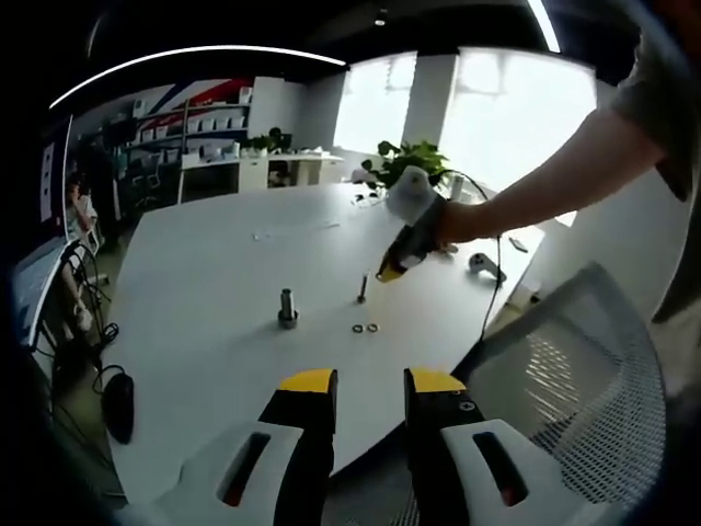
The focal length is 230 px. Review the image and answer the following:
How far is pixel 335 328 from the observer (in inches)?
14.97

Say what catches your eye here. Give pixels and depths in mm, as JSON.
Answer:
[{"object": "stud", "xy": [362, 289], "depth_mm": 449}, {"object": "table", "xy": [208, 296], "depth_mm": 379}]

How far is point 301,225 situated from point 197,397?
2.035 ft

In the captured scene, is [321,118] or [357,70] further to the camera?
[321,118]

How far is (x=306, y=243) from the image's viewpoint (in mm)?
632

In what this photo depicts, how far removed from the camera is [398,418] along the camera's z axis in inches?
9.99

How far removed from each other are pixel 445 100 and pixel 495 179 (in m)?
1.19

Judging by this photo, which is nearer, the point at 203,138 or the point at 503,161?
the point at 503,161

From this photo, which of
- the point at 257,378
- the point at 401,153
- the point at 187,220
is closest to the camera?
the point at 257,378

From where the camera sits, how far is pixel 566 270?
1755 millimetres

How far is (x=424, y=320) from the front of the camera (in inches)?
17.00

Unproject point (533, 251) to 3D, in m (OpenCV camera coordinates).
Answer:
(0.866, -0.084, 0.983)

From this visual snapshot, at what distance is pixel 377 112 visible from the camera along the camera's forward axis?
330.2cm

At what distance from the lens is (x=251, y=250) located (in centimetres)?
55.7

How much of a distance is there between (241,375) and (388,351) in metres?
0.23

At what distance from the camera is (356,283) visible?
0.51 metres

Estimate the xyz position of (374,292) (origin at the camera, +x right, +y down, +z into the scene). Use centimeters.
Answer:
(1.4, 5.2, 48.9)

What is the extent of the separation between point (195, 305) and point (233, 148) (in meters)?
3.32
